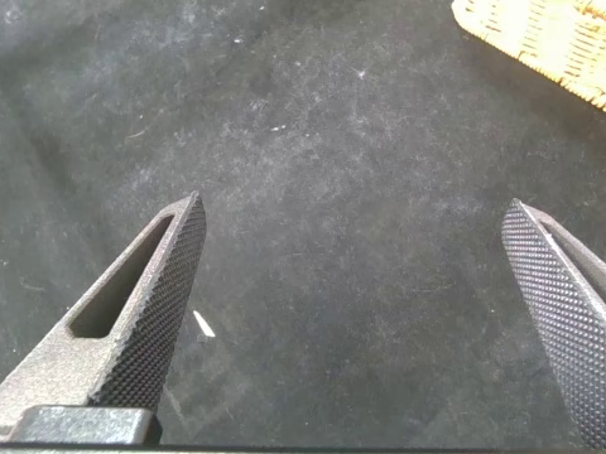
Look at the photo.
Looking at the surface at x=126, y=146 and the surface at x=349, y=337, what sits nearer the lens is the surface at x=349, y=337.
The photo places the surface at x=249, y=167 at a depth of 31 cm.
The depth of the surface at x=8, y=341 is 31 cm.
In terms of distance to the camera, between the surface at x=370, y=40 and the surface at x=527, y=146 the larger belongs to the surface at x=370, y=40.
